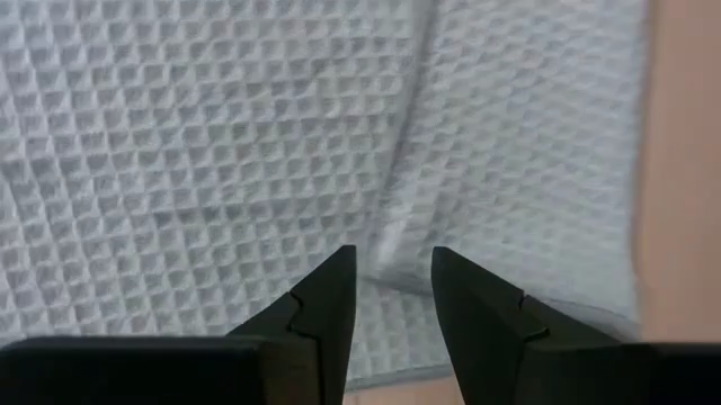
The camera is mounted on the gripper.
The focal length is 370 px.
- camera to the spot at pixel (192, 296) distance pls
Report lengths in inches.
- 4.9 in.
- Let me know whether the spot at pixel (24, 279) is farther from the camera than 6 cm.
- Yes.
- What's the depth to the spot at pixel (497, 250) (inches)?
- 5.6 in.
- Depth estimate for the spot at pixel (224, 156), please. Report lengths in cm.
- 12.4 cm.
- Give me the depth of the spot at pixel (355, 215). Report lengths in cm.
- 13.3 cm.
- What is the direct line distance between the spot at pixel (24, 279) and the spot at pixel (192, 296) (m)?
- 0.051 m.
